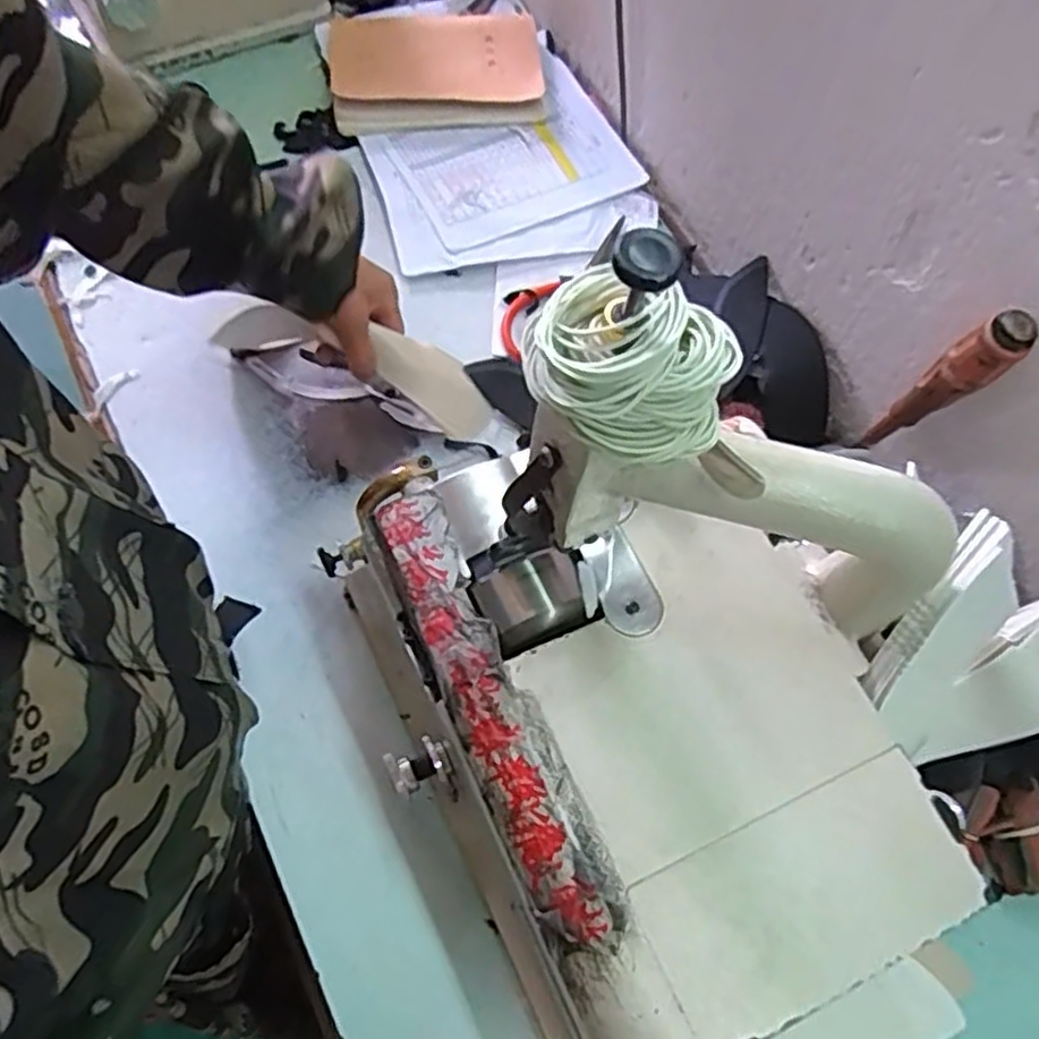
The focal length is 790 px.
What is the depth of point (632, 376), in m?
0.273
